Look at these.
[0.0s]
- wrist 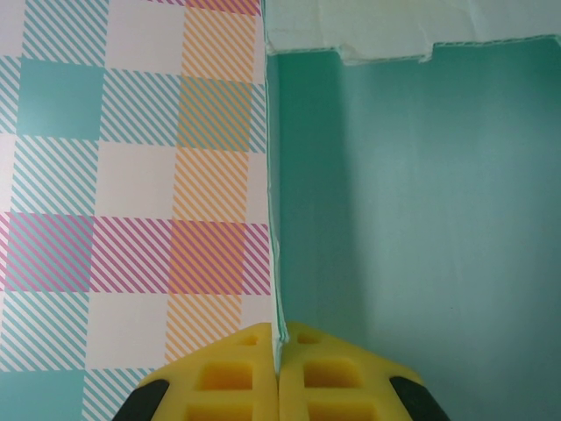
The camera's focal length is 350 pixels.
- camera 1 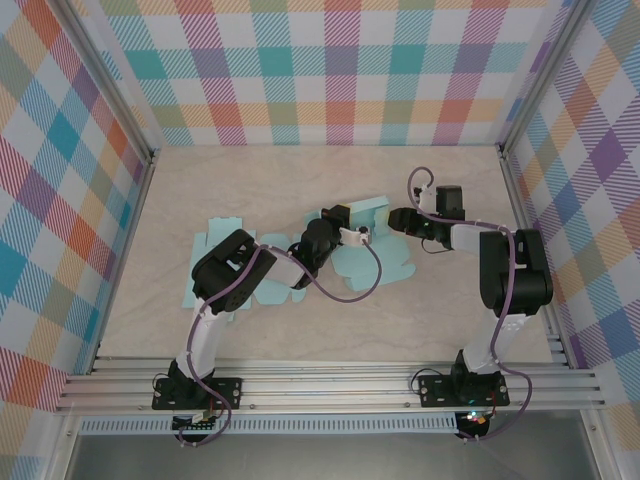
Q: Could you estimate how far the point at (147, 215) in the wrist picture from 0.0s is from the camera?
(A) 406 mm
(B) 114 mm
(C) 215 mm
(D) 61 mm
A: A
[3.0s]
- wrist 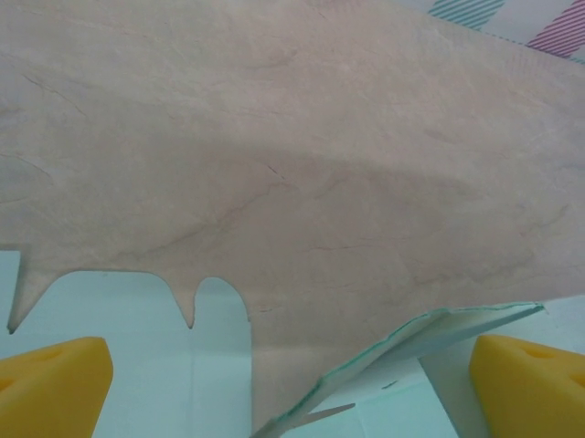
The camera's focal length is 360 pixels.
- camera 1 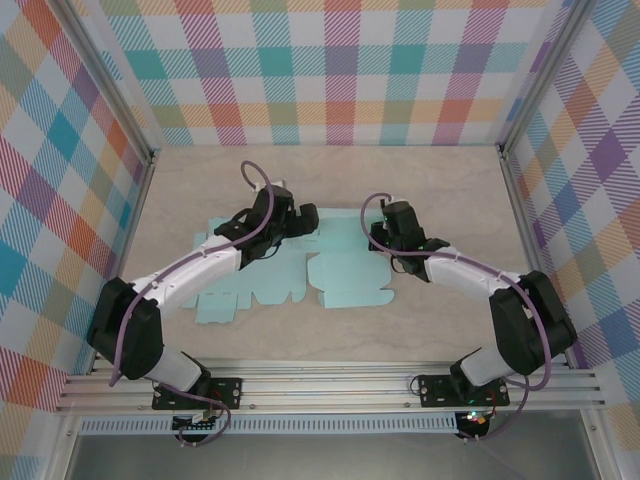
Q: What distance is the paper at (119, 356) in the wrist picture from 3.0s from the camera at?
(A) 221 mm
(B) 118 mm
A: A
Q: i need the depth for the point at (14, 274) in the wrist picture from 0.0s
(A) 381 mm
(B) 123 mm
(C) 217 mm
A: A
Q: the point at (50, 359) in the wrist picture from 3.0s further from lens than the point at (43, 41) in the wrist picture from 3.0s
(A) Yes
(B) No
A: B
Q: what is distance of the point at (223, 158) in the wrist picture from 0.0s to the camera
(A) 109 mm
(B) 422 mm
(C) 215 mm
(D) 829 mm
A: B
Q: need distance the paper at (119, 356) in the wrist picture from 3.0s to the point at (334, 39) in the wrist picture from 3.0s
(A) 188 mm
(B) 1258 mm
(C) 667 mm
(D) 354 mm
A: D
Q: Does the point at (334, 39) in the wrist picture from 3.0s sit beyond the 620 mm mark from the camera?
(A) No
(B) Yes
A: A
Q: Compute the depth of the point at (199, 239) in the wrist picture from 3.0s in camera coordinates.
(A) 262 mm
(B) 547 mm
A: A
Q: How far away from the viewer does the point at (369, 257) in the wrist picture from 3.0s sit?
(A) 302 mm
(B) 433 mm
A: A
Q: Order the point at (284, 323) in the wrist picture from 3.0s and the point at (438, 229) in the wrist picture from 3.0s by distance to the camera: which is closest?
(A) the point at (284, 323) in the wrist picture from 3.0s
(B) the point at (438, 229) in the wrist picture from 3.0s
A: A
